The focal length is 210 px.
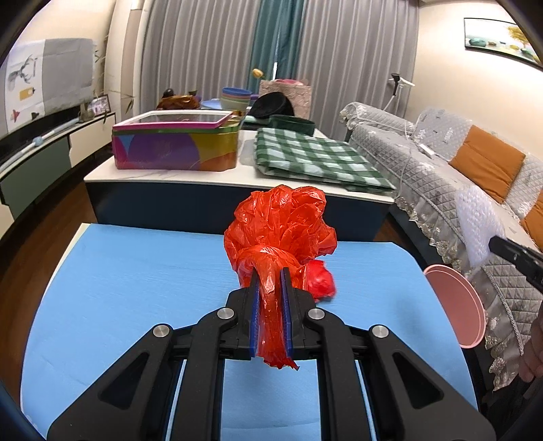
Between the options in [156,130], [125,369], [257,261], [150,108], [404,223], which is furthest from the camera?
[150,108]

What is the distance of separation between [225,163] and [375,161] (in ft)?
3.843

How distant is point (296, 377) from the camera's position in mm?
185

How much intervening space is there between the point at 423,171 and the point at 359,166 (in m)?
0.659

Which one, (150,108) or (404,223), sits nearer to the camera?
(404,223)

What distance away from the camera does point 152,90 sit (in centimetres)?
156.3

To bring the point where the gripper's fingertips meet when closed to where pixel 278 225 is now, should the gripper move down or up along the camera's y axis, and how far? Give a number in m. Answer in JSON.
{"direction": "up", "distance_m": 0.032}

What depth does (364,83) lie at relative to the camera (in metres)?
1.700

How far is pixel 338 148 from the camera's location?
1.605 feet

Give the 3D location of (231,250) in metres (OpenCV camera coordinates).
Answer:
(-0.030, 0.022, 0.155)

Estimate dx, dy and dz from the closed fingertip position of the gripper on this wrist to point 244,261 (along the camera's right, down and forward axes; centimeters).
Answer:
(-1.7, -0.9, 0.2)

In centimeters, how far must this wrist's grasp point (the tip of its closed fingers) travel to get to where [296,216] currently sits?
4.6

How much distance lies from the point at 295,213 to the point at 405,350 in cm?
11.6

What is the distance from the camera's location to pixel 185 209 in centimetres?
32.3

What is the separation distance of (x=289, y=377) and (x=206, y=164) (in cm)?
32.3

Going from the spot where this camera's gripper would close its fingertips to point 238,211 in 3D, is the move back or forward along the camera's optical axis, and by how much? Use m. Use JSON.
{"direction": "forward", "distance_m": 0.031}

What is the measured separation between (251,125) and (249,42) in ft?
5.179

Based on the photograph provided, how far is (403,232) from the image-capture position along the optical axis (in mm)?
998

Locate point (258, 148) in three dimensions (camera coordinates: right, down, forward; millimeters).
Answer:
(-24, -139, 381)

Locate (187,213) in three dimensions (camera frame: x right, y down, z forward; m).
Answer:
(-0.140, -0.013, 0.327)

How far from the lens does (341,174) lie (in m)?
0.336

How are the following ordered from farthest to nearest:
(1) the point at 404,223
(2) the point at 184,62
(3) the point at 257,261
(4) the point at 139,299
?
(2) the point at 184,62 → (1) the point at 404,223 → (4) the point at 139,299 → (3) the point at 257,261

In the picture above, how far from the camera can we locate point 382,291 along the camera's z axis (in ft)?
0.973

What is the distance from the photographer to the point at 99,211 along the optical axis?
0.310 meters

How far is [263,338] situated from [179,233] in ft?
0.950

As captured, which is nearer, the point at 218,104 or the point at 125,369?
the point at 125,369

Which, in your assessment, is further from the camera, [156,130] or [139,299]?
[156,130]
